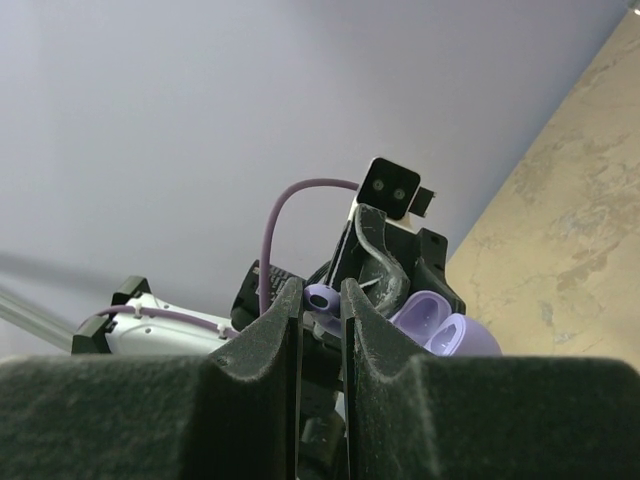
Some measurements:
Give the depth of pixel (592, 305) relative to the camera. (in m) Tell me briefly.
The depth of pixel (592, 305) is 0.371 m.
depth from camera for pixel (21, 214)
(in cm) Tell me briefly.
Pixel (21, 214) appears at a camera distance of 73.3 cm.
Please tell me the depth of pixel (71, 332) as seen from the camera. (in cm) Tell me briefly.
Pixel (71, 332) lies at roughly 79.0 cm from the camera.
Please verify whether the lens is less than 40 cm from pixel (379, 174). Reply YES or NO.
YES
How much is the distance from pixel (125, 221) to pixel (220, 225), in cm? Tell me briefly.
The Euclidean distance from pixel (125, 221) to pixel (220, 225) measures 18.0 cm.
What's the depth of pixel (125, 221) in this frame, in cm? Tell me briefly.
The estimated depth of pixel (125, 221) from the camera is 73.4 cm.
